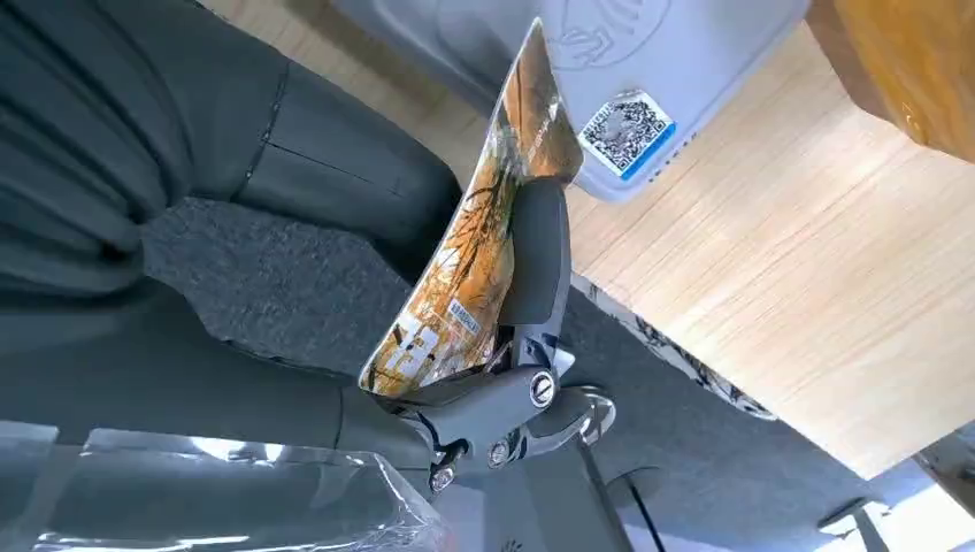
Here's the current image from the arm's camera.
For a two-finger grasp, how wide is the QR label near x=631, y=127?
It measures about 2.2 cm.
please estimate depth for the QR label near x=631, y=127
Depth: 14.5 cm.
